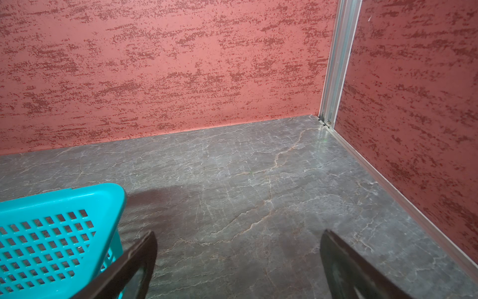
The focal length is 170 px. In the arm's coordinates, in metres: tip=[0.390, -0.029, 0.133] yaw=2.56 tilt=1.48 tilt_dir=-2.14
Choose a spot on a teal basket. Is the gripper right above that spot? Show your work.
Teal basket: at (60, 243)
Where the gripper would land: below the picture
Offset right in the picture ≈ -0.189 m
Offset up in the picture ≈ 0.046 m
Picture right, in the arm's axes = (cos(yaw), sin(yaw)) = (cos(2.56), sin(2.56)) = (-0.836, 0.549)
Picture up, in the arm's axes = (-sin(yaw), cos(yaw)) = (-0.549, -0.836)
Move = offset right · picture right + offset up · picture up = -0.189 · (-0.836, 0.549) + 0.046 · (-0.549, -0.836) = (0.133, -0.142) m
Target = tip + move = (0.390, -0.029) + (0.133, -0.142) = (0.523, -0.171) m
Length of the move = √(0.133² + (-0.142)²) = 0.195 m
Lined up (within 0.02 m)? 0.195 ≥ 0.02, so no
